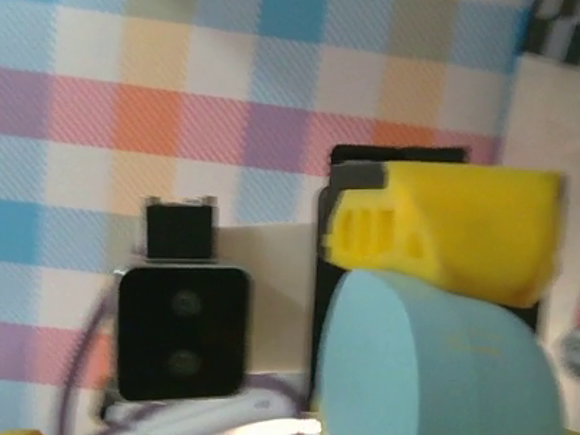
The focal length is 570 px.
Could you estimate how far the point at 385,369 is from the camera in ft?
0.272

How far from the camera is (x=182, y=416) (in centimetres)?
35.5

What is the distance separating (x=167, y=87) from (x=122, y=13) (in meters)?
0.109

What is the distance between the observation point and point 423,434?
0.233 feet

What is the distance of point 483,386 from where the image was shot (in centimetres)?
7.4

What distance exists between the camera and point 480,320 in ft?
0.270

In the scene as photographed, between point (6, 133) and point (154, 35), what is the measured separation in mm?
237

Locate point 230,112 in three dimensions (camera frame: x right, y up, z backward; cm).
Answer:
(-8.0, 14.2, -77.5)

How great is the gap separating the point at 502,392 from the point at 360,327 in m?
0.026

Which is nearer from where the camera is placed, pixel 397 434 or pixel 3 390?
pixel 397 434

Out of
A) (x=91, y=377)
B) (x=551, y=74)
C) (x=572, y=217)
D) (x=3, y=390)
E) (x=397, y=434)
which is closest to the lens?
(x=397, y=434)

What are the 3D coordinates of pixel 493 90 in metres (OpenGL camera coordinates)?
(0.283, 0.176, -0.804)

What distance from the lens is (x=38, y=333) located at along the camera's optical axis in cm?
79.1

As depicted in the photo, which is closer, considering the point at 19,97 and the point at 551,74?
the point at 551,74

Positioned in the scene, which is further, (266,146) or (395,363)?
(266,146)

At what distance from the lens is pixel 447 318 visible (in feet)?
0.266

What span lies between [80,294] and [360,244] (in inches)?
28.96

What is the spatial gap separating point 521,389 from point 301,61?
2.420 ft

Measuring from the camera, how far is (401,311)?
8.2cm

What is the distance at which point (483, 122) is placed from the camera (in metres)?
0.808

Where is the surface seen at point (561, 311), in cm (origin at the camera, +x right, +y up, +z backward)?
(27.3, -9.5, -57.1)

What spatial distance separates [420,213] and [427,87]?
2.409ft

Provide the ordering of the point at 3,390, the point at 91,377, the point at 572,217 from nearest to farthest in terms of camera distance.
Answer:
the point at 572,217
the point at 91,377
the point at 3,390
